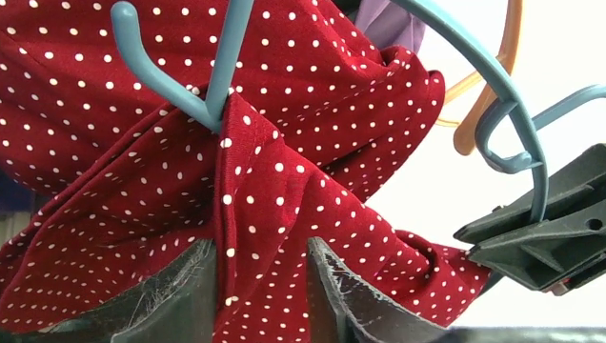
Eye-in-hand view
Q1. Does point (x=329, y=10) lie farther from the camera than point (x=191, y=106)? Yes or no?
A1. Yes.

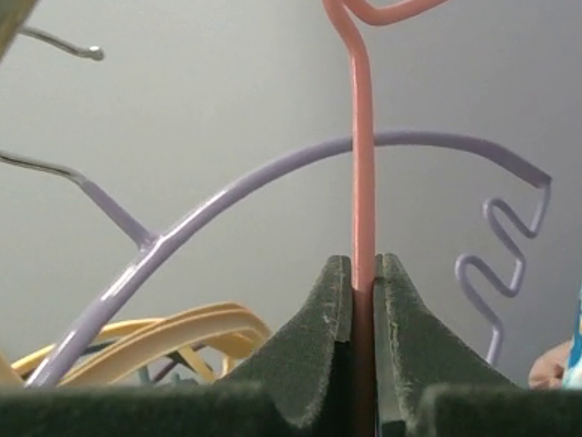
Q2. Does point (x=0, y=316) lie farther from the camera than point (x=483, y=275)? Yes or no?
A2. Yes.

